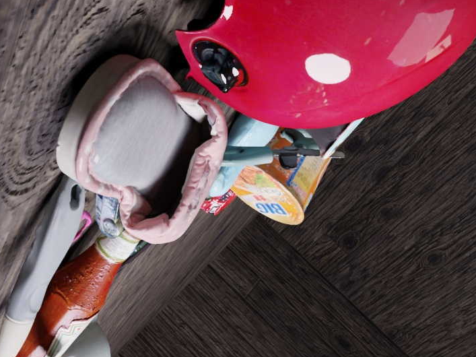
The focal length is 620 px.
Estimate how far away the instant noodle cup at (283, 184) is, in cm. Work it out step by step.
Edges: (289, 139), (252, 209)
True size ≈ 11.4 cm
Apparent size = √((289 - 252)² + (209 - 139)²) = 79 px
Distance = focal length · true size / apparent size = 620 · 11.4 / 79 = 89.5 cm
